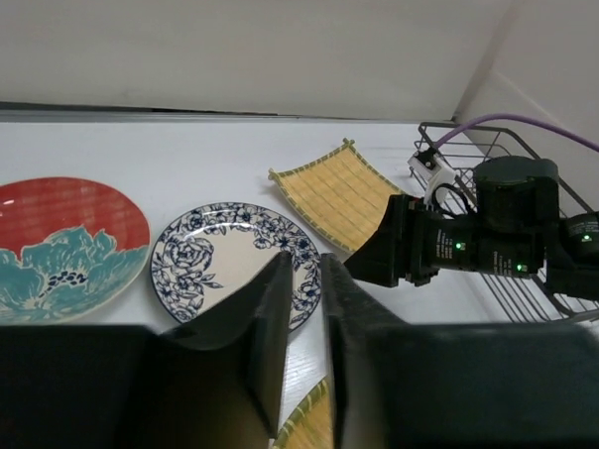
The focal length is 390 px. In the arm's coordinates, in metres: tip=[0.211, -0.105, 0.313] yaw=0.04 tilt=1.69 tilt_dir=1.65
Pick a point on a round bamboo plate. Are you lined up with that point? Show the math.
Round bamboo plate: at (307, 429)
Where the gripper would land, going straight down: below the picture
Gap right in the picture ≈ 0.077 m
Gap up in the picture ≈ 0.032 m
Picture right, in the arm's axes = (cos(yaw), sin(yaw)) = (cos(0.04), sin(0.04)) = (0.999, 0.040)
Picture up, in the arm's axes = (-sin(yaw), cos(yaw)) = (-0.040, 0.999)
Move = gap right · picture right + gap up · picture up = 0.077 · (0.999, 0.040) + 0.032 · (-0.040, 0.999) = (0.076, 0.035) m
New position = tip + move = (0.211, -0.105) + (0.076, 0.035) = (0.287, -0.070) m
Length of the move = √(0.076² + 0.035²) = 0.084 m
Lined up (within 0.02 m)? 0.084 ≥ 0.02, so no
